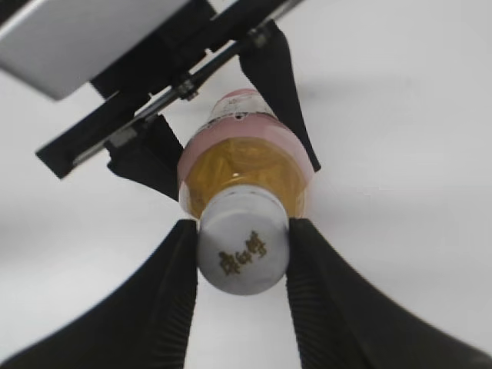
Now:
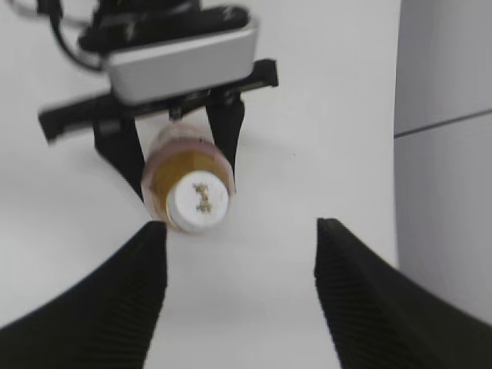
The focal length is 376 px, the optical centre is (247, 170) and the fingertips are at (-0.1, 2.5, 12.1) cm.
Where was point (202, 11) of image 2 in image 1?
out of view
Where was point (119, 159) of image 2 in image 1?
[148, 174]
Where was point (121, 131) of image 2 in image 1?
[139, 136]
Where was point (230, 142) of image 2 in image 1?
[285, 100]
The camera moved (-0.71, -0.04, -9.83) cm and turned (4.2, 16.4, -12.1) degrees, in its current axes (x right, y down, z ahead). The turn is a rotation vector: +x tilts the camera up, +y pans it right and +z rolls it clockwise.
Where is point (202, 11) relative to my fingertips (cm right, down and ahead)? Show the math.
Same point in image 1: out of view, so can't triangulate
Depth ≈ 17.3 cm
Right of the camera = (x - centre x) × depth / focal length = (202 - 247) × 17.3 / 376 = -2.1 cm
Down from the camera = (y - centre y) × depth / focal length = (11 - 170) × 17.3 / 376 = -7.3 cm
Offset = (right, down, depth) - fingertips = (-2.1, -7.3, 17.3) - (-0.1, 2.5, 12.1) = (-2.0, -9.8, 5.2) cm
Between the fingers? no
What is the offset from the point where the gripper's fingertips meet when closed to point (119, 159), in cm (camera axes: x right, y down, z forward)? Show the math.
Same point in image 1: (148, 174)
Lens distortion: small
With the camera's turn undone = (148, 174) rotated by (-4.2, -16.4, 12.1) degrees = (19, 168)
Parallax in x = 19 - 119 = -100 px
Pixels from centre = 19 - 247 = -228 px
Depth = (focal length × move right - pixels from centre × move ahead) / parallax = (376 × (-0.71) - (-228) × (-9.83)) / (-100) = (-266.96 - 2241.24) / (-100) = -2508.2 / (-100) = 25.1 cm
Right of the camera = (x - centre x) × depth / focal length = (119 - 247) × 25.1 / 376 = -8.5 cm
Down from the camera = (y - centre y) × depth / focal length = (159 - 170) × 25.1 / 376 = -0.7 cm
Offset = (right, down, depth) - fingertips = (-8.5, -0.7, 25.1) - (-0.1, 2.5, 12.1) = (-8.4, -3.2, 13.0) cm
Between the fingers? no
